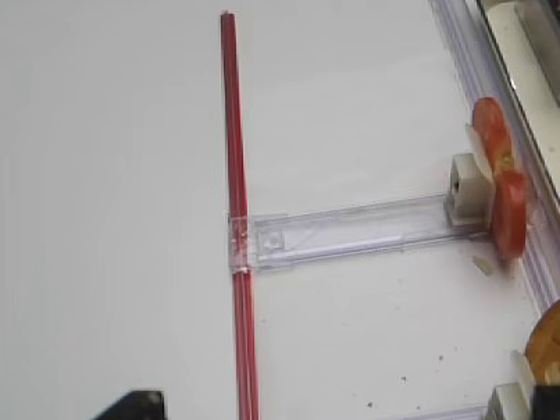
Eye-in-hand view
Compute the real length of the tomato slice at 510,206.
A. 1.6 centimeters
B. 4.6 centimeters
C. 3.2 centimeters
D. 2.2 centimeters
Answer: B
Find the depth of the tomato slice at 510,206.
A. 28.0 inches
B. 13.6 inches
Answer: B
